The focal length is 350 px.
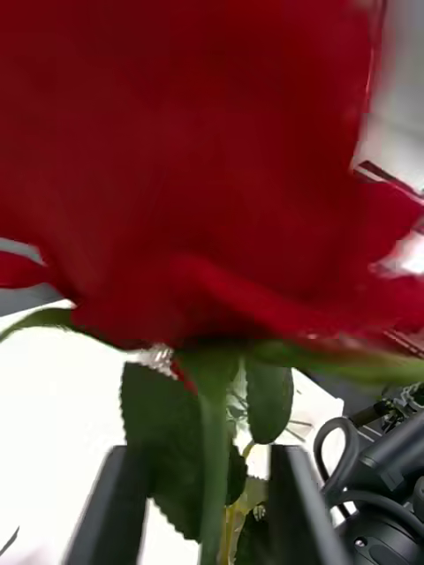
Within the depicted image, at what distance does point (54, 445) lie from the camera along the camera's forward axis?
1.509 feet

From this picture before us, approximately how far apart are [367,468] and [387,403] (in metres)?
1.084

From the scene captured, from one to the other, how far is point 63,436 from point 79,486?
0.076m

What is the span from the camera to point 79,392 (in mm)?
560

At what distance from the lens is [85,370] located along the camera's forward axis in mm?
609

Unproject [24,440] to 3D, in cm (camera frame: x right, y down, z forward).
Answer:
(-24.1, 20.5, 44.6)

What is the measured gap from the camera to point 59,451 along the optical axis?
45.6 cm

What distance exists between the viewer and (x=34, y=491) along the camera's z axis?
1.308 feet

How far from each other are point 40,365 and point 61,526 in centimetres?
25.8

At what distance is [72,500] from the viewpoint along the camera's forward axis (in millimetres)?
412

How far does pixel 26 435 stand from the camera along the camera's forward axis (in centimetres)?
45.3

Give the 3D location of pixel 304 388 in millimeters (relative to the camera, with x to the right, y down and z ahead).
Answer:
(205, 231, 751)

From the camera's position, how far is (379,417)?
1.188 meters

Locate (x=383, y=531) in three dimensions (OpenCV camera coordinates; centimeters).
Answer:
(8.9, 12.7, 17.5)

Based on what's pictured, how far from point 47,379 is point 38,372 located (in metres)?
0.018

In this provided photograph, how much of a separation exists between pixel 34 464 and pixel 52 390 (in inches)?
5.06

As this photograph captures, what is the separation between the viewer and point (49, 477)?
422 mm
